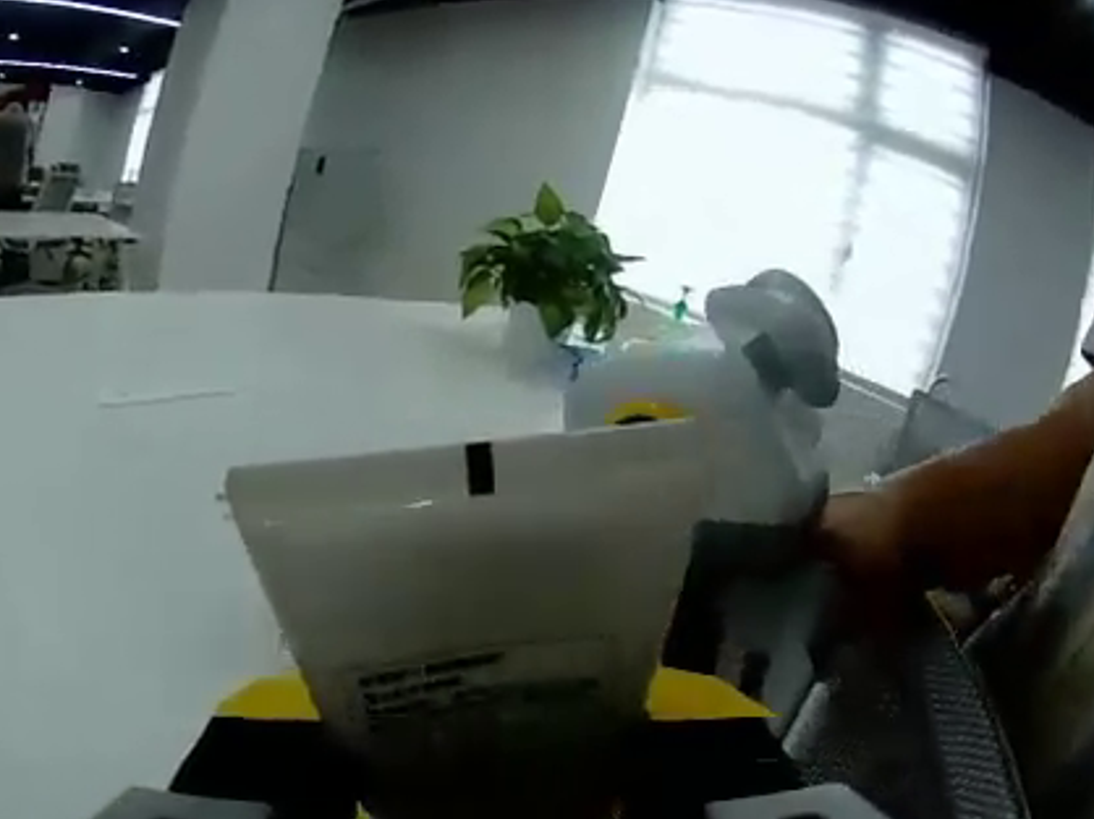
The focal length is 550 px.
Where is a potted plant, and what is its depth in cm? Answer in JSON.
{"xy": [548, 265], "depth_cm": 111.0}
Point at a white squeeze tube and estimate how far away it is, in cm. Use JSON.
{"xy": [472, 592], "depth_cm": 6.6}
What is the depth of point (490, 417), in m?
0.78
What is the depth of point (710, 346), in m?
0.14
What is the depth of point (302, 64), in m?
2.42
